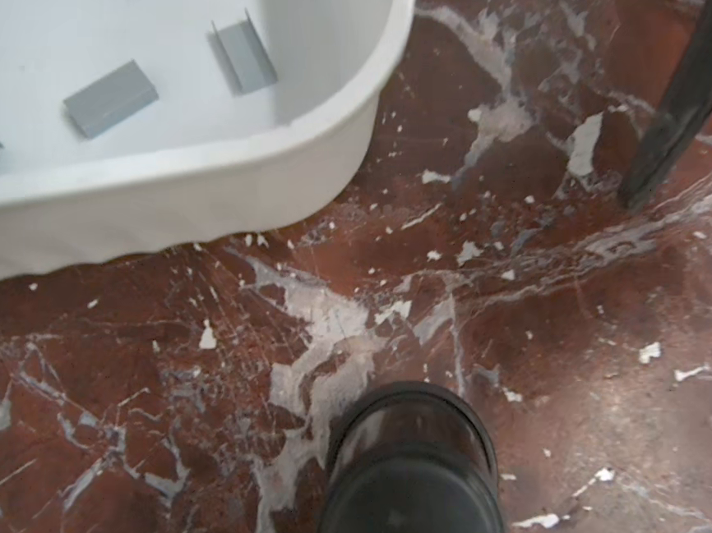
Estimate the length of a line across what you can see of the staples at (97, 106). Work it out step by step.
Real size: about 2.7 cm
Endpoints: (71, 123), (147, 77)
Size in pixels = sqrt((147 - 71)^2 + (123 - 77)^2) = 89 px
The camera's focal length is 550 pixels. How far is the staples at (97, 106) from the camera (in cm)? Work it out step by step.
Distance from the camera = focal length * real size / size in pixels = 550 * 2.7 / 89 = 16.7 cm
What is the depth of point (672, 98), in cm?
10.0
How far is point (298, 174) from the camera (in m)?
0.141
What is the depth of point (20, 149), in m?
0.178
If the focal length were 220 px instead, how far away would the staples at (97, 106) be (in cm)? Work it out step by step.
Distance from the camera = focal length * real size / size in pixels = 220 * 2.7 / 89 = 6.7 cm
